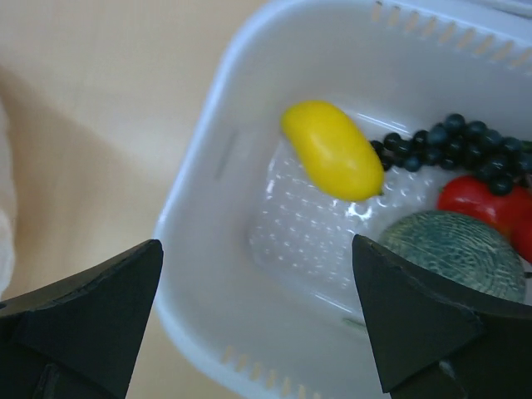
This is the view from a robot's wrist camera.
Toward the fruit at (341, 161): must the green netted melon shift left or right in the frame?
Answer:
left
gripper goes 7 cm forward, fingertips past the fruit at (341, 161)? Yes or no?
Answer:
no
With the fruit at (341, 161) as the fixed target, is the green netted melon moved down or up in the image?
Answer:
up
